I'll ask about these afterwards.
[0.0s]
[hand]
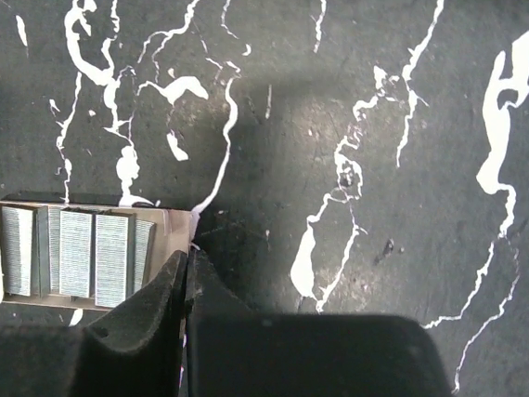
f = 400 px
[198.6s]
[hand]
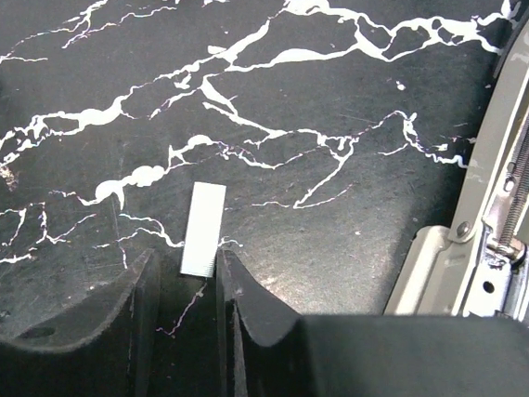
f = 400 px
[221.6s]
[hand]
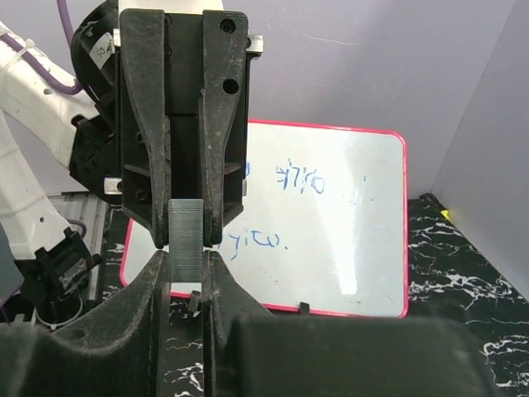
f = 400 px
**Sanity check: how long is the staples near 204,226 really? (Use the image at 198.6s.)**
Around 3.7 centimeters

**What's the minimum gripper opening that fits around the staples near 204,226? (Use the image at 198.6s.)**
Around 1.3 centimeters

